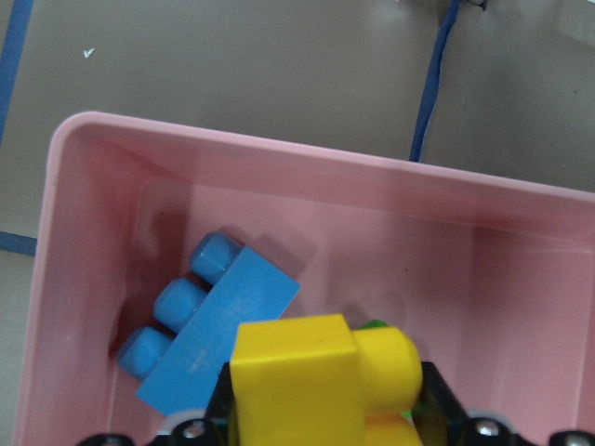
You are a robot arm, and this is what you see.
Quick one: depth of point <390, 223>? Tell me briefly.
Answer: About 27.3 cm.
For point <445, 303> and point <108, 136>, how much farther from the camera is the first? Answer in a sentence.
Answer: I'd say 11.5 cm.
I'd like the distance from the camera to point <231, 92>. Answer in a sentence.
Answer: It's about 26.2 cm away.
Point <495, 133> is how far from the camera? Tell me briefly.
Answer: Around 28.7 cm.
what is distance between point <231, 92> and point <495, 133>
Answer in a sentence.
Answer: It comes to 17.5 cm.
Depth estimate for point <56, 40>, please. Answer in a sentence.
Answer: It's roughly 24.8 cm from the lens.
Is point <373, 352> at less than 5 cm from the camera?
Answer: no
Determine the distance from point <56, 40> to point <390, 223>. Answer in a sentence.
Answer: I get 22.5 cm.
